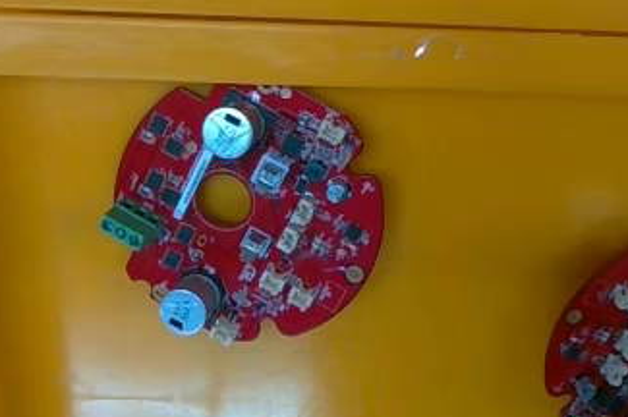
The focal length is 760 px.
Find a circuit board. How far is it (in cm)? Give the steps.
Pixel: (306, 236)
Edges: (134, 131), (363, 283)
Size in the image = √((363 − 134)² + (283 − 131)²) = 275 px
Real size ≈ 9.1 cm
Distance = focal length × real size / size in the image = 760 × 9.1 / 275 = 25.1 cm
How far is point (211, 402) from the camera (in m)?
0.289
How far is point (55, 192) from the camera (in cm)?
25.9
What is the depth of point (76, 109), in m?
0.251
